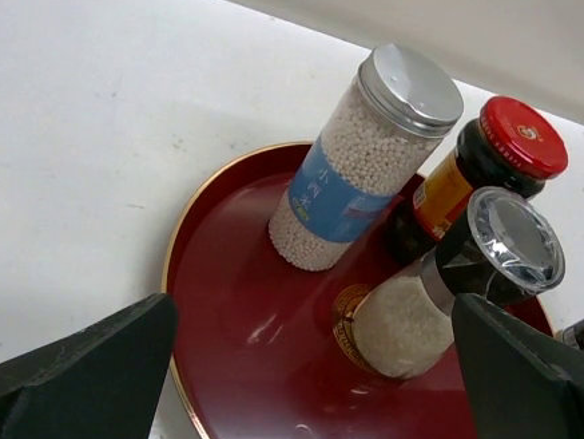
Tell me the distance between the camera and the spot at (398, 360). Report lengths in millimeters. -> Relative to the camera, the spot at (398, 360) sits at a depth of 319 millimeters.
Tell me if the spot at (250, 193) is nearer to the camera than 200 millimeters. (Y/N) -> N
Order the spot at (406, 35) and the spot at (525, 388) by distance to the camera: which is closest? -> Between the spot at (406, 35) and the spot at (525, 388), the one closer to the camera is the spot at (525, 388).
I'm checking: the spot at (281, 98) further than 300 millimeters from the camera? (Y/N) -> Y
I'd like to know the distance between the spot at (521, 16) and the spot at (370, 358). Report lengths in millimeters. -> The estimated distance from the spot at (370, 358) to the spot at (521, 16) is 481 millimeters.
